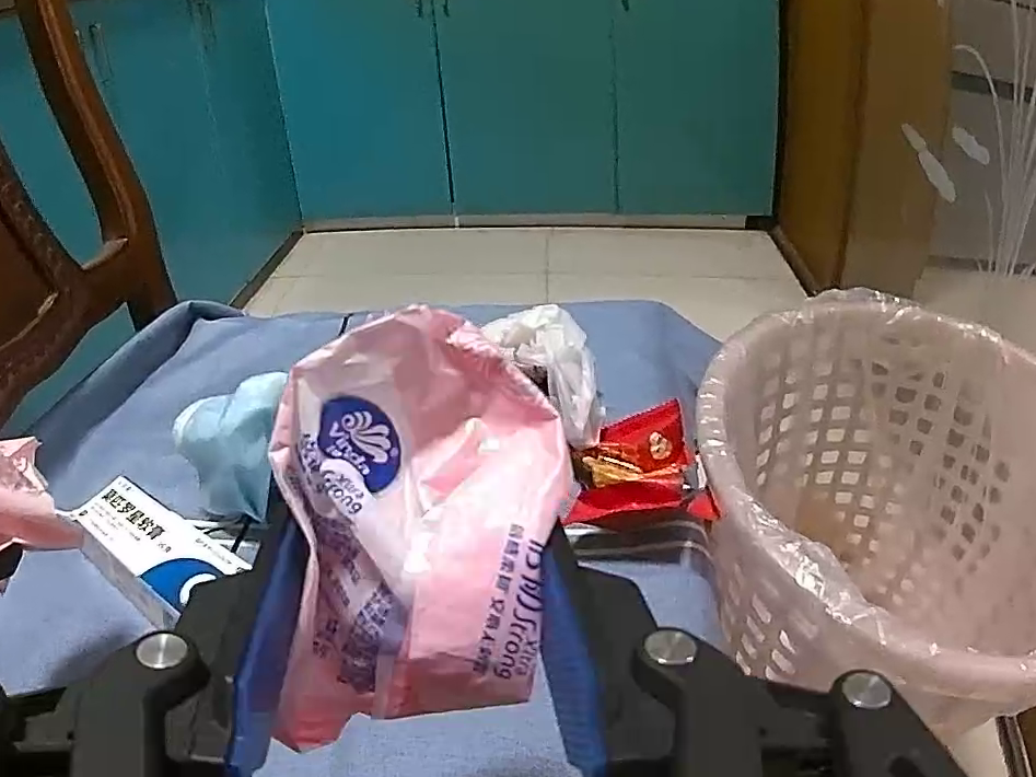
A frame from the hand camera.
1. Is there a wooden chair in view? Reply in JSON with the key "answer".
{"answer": "yes"}
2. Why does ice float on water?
Ice is less dense than liquid water because its molecules spread into an open structure when it freezes.
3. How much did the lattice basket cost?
The photo doesn't show what the basket cost, so I can't tell.
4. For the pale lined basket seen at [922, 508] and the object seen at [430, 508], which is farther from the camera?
In this photo, of the pale lined basket seen at [922, 508] and the object seen at [430, 508], the more distant one is the pale lined basket.
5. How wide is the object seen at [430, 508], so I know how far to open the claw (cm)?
To grasp the object seen at [430, 508], the gripper must open about 4.0 cm.
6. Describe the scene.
A gripper with blue inner pads holds a crumpled pink Vinda package above a surface covered in blue cloth. Around it are a white and blue box, red wrappers, a crumpled white plastic bag and a pale lattice basket with a clear liner. Teal cabinets and a tiled floor are in the background.
